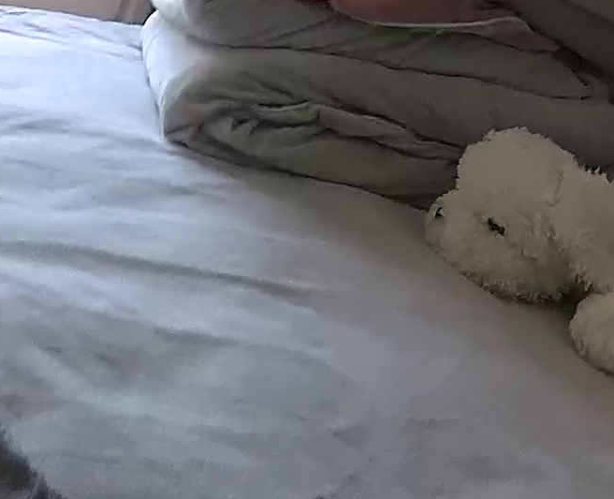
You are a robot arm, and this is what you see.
What's the distance to the point at (x=390, y=494) from the camera position?

about 21.5 cm

what depth is the point at (x=108, y=76) at

about 70.4 cm

The point at (x=471, y=330) is how far from the camera?

about 35.4 cm

quick check: the point at (x=378, y=451) or the point at (x=151, y=120) closer to cam?

the point at (x=378, y=451)

distance from the point at (x=390, y=494) to the point at (x=174, y=148)?

about 34.4 cm

How far would I have to move to get from the point at (x=151, y=120) to the point at (x=427, y=180) in a straight line?

about 23.1 cm

If you stretched a string from the point at (x=378, y=451) straight to the point at (x=471, y=330), how long would it be?

about 13.7 cm

